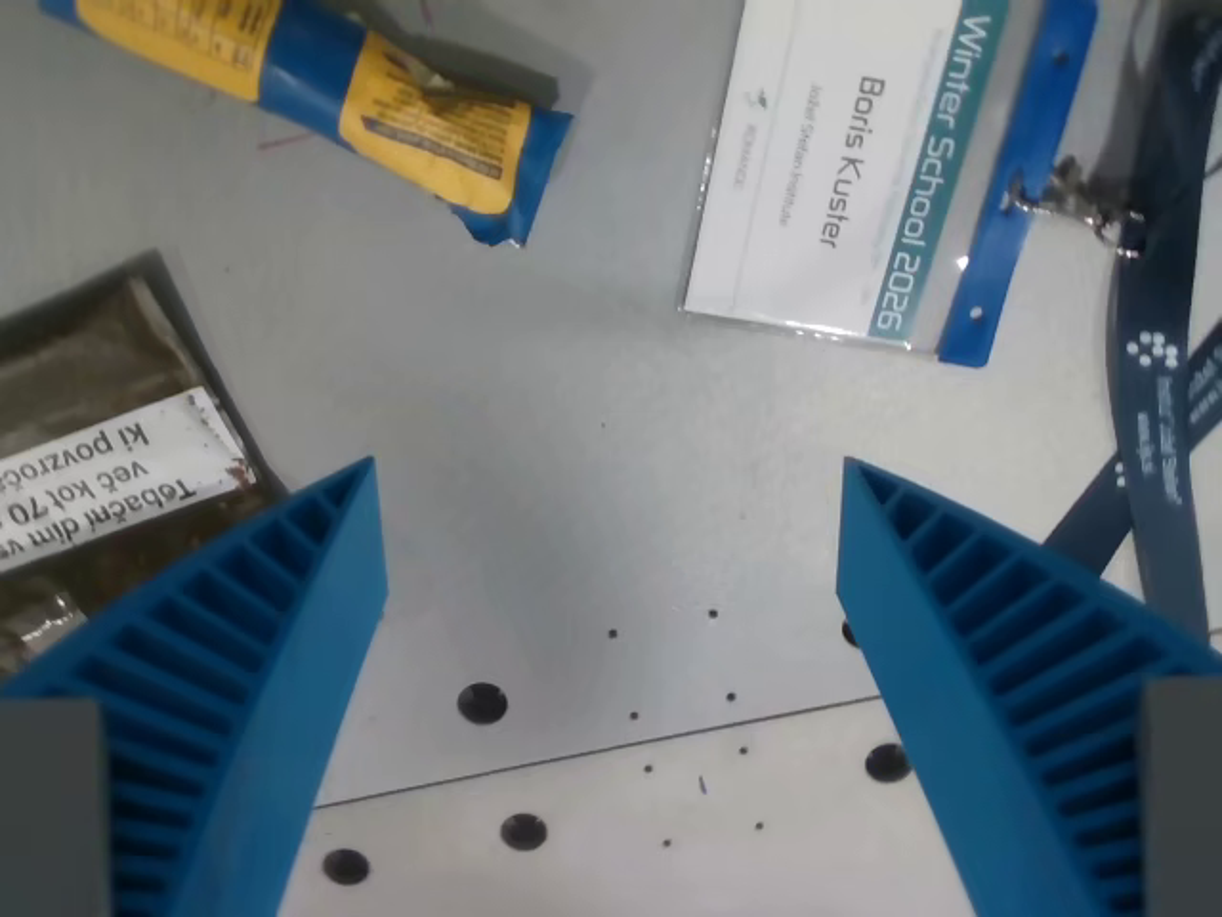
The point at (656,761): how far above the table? 0.0 centimeters
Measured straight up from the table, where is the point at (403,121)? 3.2 centimeters
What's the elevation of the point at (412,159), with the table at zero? 3.0 centimeters
